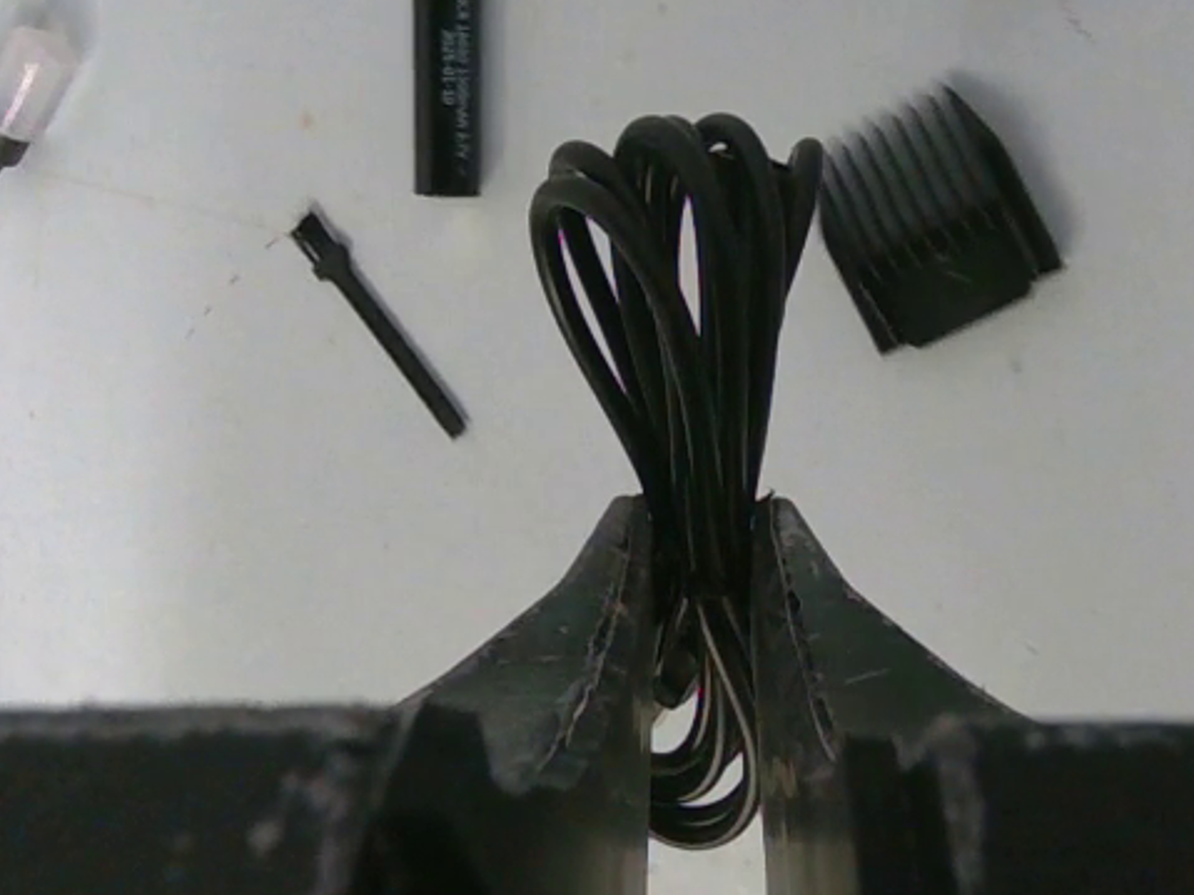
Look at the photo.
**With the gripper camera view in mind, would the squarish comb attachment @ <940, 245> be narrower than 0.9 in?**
nope

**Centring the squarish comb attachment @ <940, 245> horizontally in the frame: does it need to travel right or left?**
left

